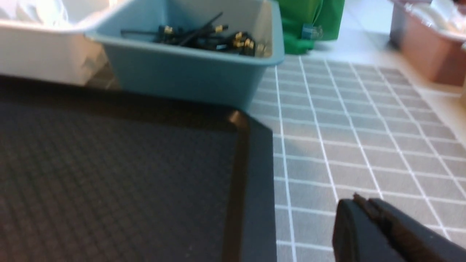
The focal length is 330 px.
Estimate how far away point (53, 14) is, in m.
0.536
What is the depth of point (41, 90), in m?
0.407
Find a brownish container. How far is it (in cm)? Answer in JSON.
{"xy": [425, 47], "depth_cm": 59.4}
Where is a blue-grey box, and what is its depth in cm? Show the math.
Pixel: (189, 72)
Edges: (107, 55), (284, 55)
Size in pixels = 284 - 107 = 177 px
Actual size ~ 20.1 cm
Depth = focal length * actual size / size in pixels = 330 * 20.1 / 177 = 37.5 cm
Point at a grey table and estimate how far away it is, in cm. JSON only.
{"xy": [363, 145], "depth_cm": 39.5}
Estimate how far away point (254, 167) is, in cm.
29.6
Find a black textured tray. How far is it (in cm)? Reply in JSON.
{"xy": [109, 175], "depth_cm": 30.6}
